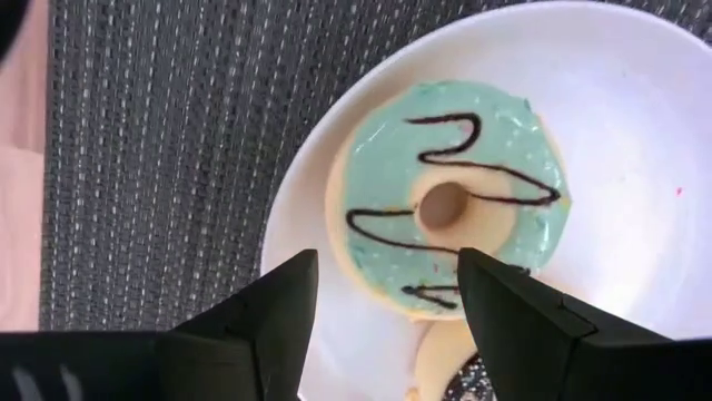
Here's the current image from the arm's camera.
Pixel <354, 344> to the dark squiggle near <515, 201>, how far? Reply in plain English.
Around 8.9 centimeters.
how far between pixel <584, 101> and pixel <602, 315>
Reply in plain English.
I get 9.6 centimeters.
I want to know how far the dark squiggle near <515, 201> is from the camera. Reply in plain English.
Somewhere near 11.3 centimeters.
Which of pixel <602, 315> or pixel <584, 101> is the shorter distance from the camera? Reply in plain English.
Pretty sure it's pixel <602, 315>.
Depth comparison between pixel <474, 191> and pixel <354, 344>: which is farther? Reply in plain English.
Pixel <354, 344> is more distant.
